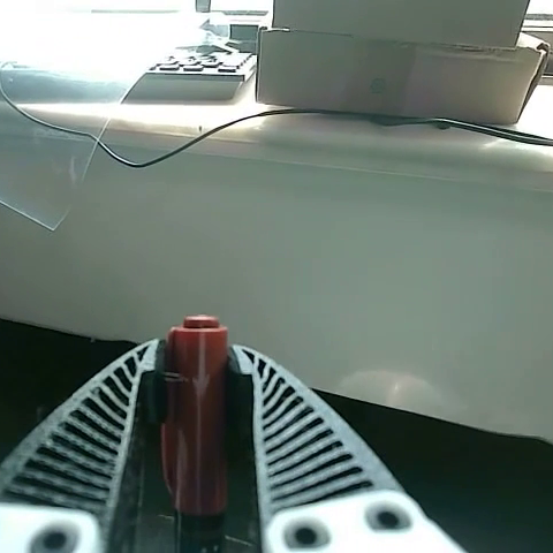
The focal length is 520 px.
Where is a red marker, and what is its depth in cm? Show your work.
Pixel: (192, 431)
Edges: (161, 434), (224, 434)
Span in the image = 224 - 161 = 63 px
Physical span: about 1.6 cm
Depth = focal length * physical span / span in the image = 520 * 1.6 / 63 = 13.2 cm
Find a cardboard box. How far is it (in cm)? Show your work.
Pixel: (308, 69)
Edges: (257, 74), (538, 80)
Span in the image = sqrt((538 - 257)^2 + (80 - 74)^2) = 281 px
Physical span: about 18.2 cm
Depth = focal length * physical span / span in the image = 520 * 18.2 / 281 = 33.7 cm
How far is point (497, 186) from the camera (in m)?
0.341
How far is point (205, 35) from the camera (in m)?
0.534
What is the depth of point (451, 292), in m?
0.400
